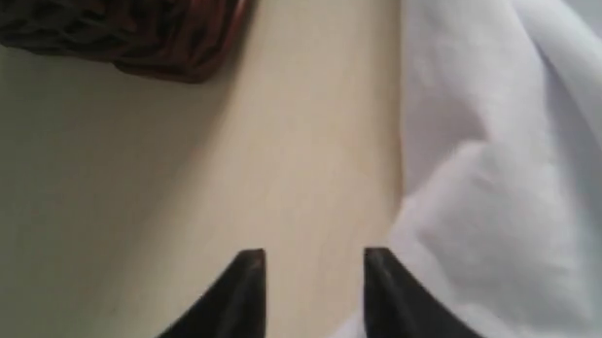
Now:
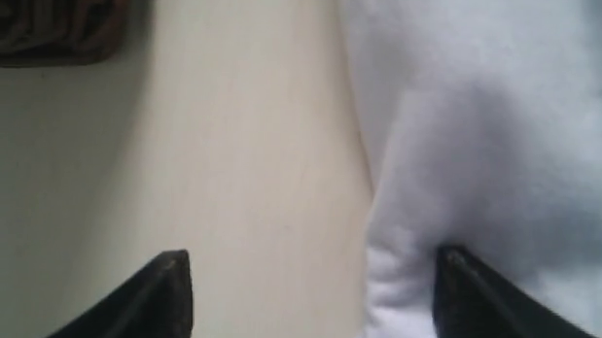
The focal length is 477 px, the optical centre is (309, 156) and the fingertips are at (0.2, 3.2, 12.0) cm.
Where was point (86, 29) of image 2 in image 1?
[199, 61]
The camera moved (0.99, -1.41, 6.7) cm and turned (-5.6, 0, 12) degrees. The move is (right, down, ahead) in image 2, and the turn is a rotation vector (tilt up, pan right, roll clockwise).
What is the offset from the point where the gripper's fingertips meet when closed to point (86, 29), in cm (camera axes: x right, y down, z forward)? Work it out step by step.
Same point in image 1: (199, 61)
Lens distortion: small
Without the rotation = (199, 61) rotated by (5.6, 0, -12) degrees = (174, 38)
Parallax in x = 174 - 86 = 88 px
Pixels from centre = 174 - 309 = -135 px
Depth = (focal length · move right - pixels from centre · move ahead) / parallax = (477 · 0.99 - (-135) · 6.7) / 88 = (472.23 - (-904.5)) / 88 = 1376.73 / 88 = 15.6 cm
Right of the camera = (x - centre x) · depth / focal length = (86 - 309) · 15.6 / 477 = -7.3 cm
Down from the camera = (y - centre y) · depth / focal length = (29 - 156) · 15.6 / 477 = -4.2 cm
From the fingertips = (right, down, depth) - fingertips = (-7.3, -4.2, 15.6) - (0.2, 3.2, 12.0) = (-7.5, -7.4, 3.6) cm
Would closing now pinch that exact spot? no
